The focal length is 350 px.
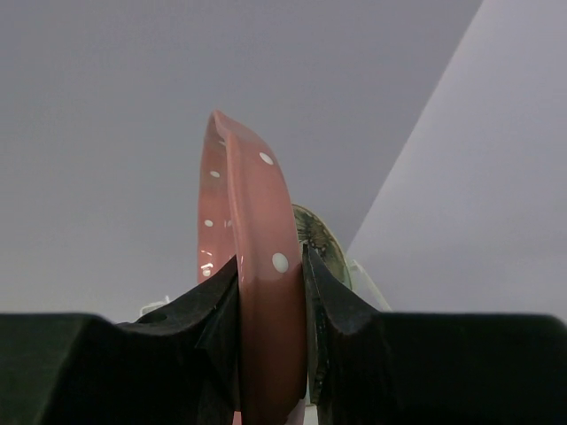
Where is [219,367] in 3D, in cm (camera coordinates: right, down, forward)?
(-1.7, 3.6, 8.0)

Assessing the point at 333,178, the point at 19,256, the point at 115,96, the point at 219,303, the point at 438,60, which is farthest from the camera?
the point at 333,178

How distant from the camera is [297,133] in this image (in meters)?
0.42

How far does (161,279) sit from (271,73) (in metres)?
0.33

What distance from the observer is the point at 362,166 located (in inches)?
20.60

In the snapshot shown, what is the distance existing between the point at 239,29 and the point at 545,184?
354 millimetres

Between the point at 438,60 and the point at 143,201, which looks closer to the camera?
the point at 143,201

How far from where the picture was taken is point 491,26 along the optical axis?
1.308ft

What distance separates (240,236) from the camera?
0.365 feet

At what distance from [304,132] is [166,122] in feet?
0.54

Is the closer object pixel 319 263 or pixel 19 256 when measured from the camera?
pixel 319 263

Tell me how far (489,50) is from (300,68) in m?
0.23

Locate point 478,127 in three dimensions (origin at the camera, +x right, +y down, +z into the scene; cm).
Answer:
(23.3, -10.3, 42.7)

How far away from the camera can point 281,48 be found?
34.2 cm

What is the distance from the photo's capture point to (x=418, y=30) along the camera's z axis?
1.298 feet

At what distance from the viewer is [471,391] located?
0.096 feet

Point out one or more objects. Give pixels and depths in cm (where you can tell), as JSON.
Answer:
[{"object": "pink white-dotted plate", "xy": [252, 203], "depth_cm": 11.8}, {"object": "mint-green flowered plate", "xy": [323, 248]}]

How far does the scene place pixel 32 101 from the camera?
282 mm
